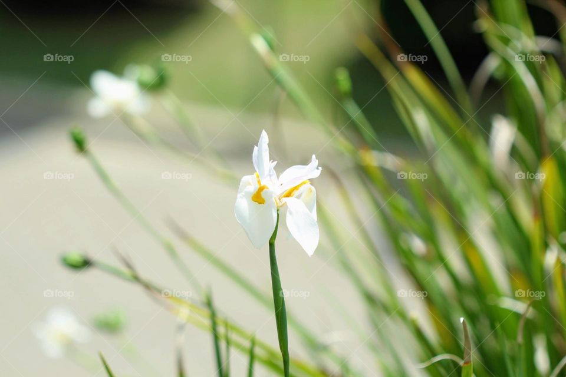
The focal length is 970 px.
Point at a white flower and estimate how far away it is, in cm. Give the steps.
Position in the image: (276, 198)
Opposite edges: (254, 147), (309, 255)
Apparent size = √((309 − 254)² + (255 − 147)²) = 121 px
Physical size ≈ 5.7 cm
Distance from the camera = focal length × physical size ÷ apparent size = 970 × 5.7 ÷ 121 = 45.7 cm
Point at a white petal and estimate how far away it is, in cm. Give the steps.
Position in the image: (256, 213)
Opposite edges: (246, 175), (264, 245)
Apparent size = √((264 − 246)² + (245 − 175)²) = 72 px
Physical size ≈ 3.3 cm
Distance from the camera = focal length × physical size ÷ apparent size = 970 × 3.3 ÷ 72 = 44.5 cm
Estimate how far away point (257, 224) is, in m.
0.442
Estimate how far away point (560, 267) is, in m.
0.680
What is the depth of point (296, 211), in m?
0.453
